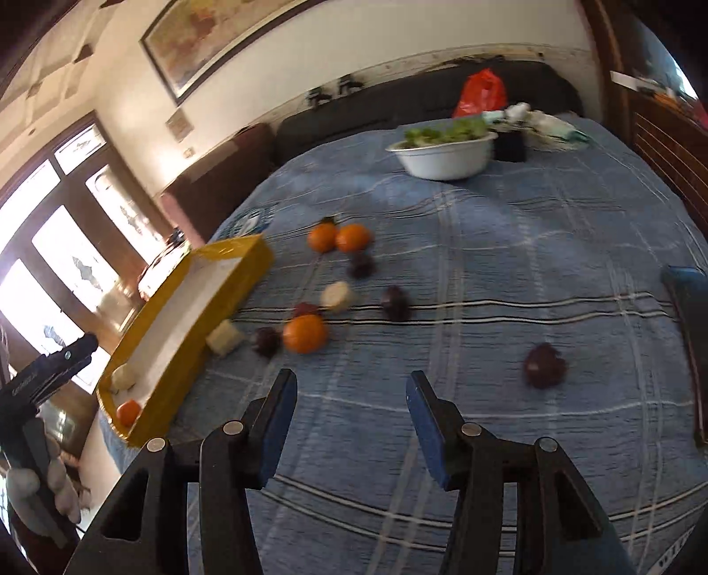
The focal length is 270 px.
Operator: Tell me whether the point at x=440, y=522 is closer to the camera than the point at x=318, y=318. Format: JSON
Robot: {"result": true}
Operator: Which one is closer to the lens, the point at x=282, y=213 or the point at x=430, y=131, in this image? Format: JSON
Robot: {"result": "point at x=430, y=131"}
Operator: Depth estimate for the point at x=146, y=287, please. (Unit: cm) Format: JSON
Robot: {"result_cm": 211.7}
